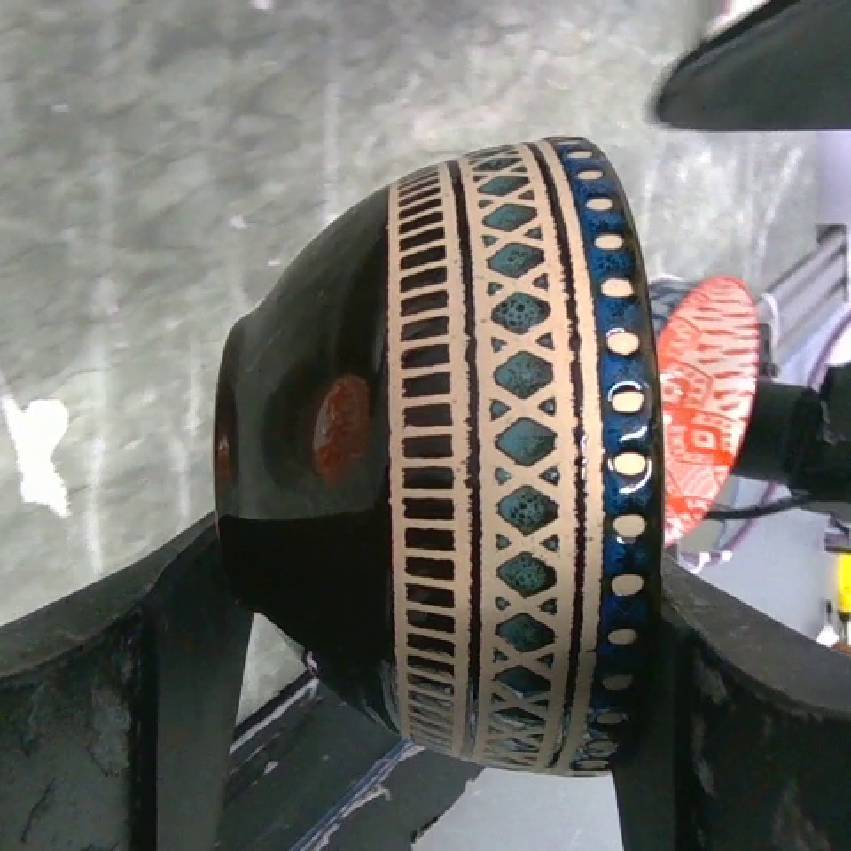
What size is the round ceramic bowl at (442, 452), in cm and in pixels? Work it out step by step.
Physical size ≈ 8.4 cm
Edge pixels: (434, 167), (444, 750)
Size in pixels = √((444 - 434)² + (750 - 167)²) = 583 px
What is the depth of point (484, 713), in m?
0.100
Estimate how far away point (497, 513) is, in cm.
9.1
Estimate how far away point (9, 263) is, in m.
0.197
